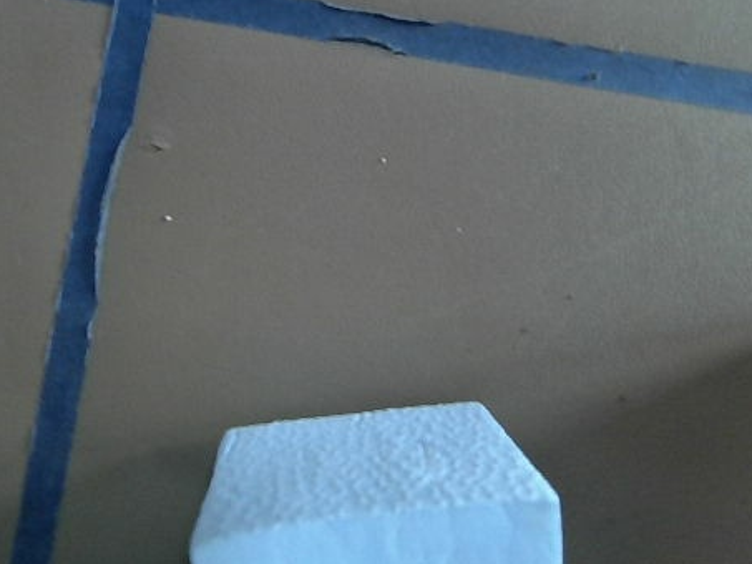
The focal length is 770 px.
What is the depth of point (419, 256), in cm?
18.6
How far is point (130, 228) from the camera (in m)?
0.187
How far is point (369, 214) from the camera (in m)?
0.186
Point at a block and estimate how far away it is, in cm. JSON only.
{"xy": [415, 501], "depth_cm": 12.9}
